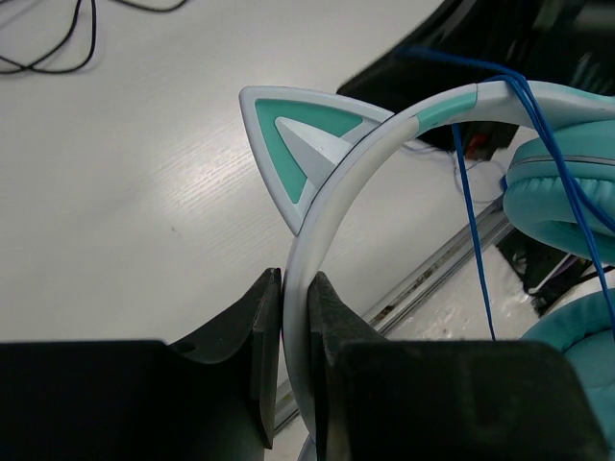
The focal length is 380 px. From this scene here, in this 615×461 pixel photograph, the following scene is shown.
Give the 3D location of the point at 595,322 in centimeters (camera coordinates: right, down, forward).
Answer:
(13.3, 4.0, 17.4)

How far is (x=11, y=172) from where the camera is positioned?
1.144 feet

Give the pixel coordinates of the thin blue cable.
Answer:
[478, 250]

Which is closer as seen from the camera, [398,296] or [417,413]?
[417,413]

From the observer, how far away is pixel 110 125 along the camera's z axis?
1.242 ft

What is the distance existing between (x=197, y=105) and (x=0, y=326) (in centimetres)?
27.8

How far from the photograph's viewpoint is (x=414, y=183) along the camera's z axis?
0.45 meters

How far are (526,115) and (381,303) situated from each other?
308 millimetres

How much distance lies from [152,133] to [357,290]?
0.27 meters

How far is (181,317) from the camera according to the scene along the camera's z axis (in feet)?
1.19

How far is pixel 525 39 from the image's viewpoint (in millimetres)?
165

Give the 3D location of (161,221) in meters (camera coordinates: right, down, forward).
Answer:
(-0.148, -0.015, 0.375)

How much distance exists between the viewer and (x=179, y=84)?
1.325 feet

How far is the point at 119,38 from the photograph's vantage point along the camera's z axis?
1.301 feet

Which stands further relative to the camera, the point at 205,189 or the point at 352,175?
the point at 205,189

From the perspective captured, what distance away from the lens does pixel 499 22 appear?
0.17m

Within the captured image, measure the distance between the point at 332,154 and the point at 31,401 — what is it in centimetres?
10.6
